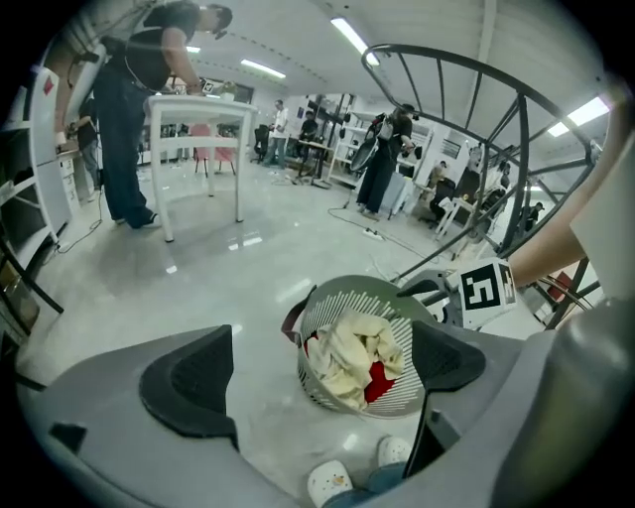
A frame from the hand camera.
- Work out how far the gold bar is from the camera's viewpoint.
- This image doesn't seem to have a gold bar in it.
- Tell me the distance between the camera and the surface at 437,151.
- In camera coordinates, the surface at 437,151 has a depth of 238.6 cm.
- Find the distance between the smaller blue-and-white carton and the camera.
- I can't tell, because I don't see any smaller blue-and-white carton.
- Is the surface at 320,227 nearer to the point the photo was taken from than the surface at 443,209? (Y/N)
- Y
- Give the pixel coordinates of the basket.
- 342,297
